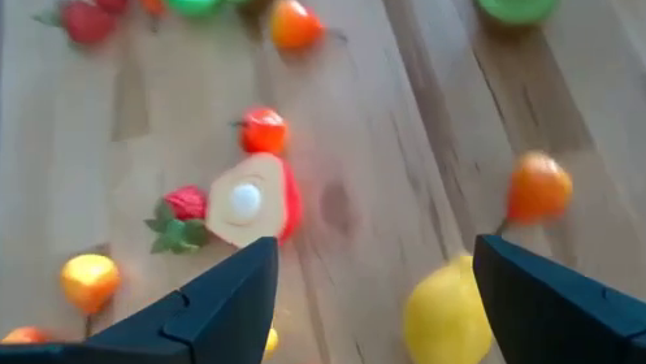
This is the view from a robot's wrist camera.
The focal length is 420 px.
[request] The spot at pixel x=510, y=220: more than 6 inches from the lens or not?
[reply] Yep.
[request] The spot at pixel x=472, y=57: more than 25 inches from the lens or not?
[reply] Nope.
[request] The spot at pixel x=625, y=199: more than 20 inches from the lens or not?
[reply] Nope.
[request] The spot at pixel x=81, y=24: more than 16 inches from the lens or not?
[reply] Nope.
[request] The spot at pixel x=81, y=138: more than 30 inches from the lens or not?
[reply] Nope.
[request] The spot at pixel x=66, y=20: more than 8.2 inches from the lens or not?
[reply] Yep.
